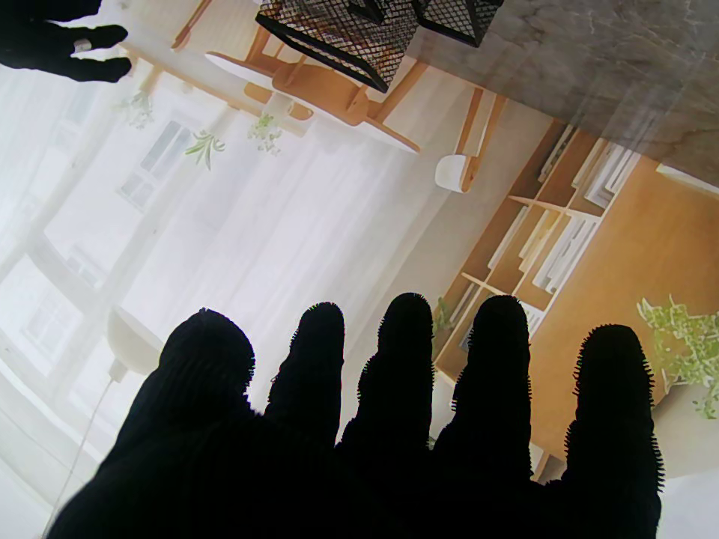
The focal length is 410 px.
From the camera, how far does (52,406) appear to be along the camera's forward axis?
65.8 centimetres

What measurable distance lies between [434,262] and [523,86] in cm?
22.3

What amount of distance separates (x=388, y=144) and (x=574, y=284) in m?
0.29

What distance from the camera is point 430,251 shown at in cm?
51.1

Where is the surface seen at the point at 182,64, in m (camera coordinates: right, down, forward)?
(-0.299, -0.348, 0.717)

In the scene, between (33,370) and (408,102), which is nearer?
(408,102)

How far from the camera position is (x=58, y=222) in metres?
0.71

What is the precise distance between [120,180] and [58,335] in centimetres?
26.7

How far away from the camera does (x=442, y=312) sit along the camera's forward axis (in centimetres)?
49.6

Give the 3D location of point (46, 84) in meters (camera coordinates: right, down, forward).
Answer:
(-0.566, -0.336, 0.776)

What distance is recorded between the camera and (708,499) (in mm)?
414

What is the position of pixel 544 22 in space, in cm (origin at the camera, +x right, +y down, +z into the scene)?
(14.1, -18.7, 30.3)

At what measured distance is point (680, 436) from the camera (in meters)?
0.43

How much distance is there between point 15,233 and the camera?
739 mm

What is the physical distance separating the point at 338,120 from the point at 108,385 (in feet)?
1.70

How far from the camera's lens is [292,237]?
0.57 metres

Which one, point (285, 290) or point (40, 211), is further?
point (40, 211)

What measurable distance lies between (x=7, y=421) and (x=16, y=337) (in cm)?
13.4

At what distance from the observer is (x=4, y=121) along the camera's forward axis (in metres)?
0.79

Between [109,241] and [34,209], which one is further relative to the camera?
[34,209]

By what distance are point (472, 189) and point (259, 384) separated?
37.9cm

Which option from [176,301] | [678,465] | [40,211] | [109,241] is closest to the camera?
[678,465]

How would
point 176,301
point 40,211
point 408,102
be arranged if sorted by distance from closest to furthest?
point 408,102, point 176,301, point 40,211
